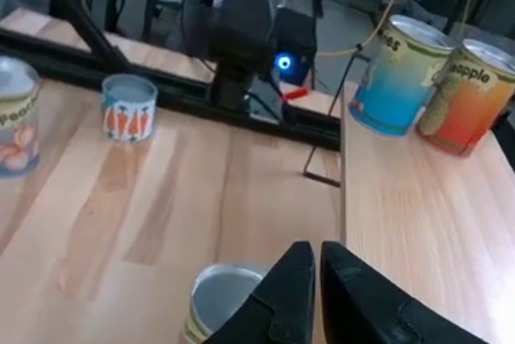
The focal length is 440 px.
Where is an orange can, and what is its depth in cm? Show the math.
Location: (485, 72)
Edge pixels: (436, 146), (500, 49)
Span in the image = sqrt((500 - 436)^2 + (146 - 49)^2) = 116 px
True span ≈ 11.1 cm
Depth = focal length * true span / span in the image = 440 * 11.1 / 116 = 42.1 cm
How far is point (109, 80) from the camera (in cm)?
53.6
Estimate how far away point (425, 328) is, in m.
0.065
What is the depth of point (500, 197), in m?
0.424
